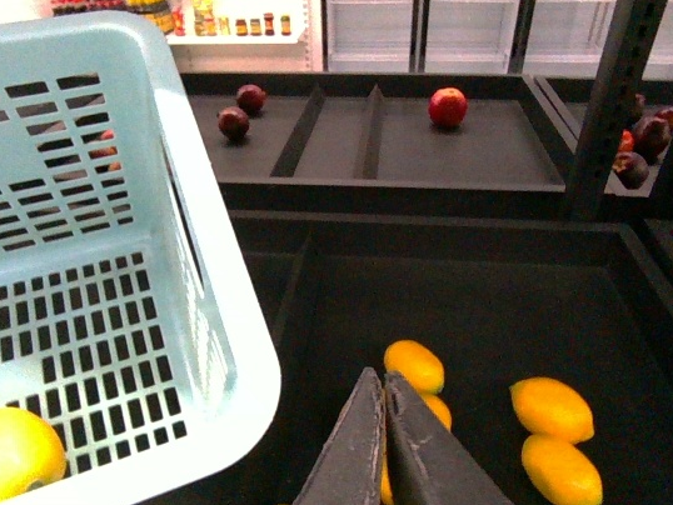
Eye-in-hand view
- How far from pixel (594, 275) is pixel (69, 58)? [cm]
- 79.0 centimetres
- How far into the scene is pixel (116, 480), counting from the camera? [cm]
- 17.8 centimetres
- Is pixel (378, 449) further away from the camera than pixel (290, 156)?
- no
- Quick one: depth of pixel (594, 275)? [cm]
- 81.3 centimetres
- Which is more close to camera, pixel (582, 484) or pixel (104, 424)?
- pixel (104, 424)
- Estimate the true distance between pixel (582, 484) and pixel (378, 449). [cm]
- 51.9 centimetres
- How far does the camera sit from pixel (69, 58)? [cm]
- 30.9 centimetres
